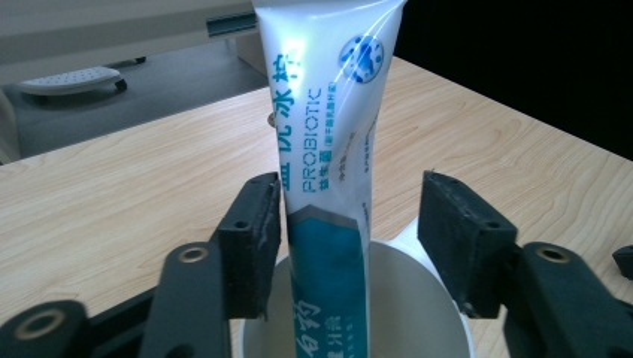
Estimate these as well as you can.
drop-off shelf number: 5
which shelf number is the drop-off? the drop-off is shelf number 5.
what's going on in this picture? a white and teal toothpaste tube stands upright between two black gripper fingers, with a round white cup below it on a light wood surface.
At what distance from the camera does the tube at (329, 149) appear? 79 millimeters.
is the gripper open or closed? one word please open
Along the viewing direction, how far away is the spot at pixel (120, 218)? 259 millimeters.
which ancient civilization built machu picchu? machu picchu was built by the inca.
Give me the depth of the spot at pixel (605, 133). 649 millimeters.
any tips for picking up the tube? grip it gently, don't squeeze hard
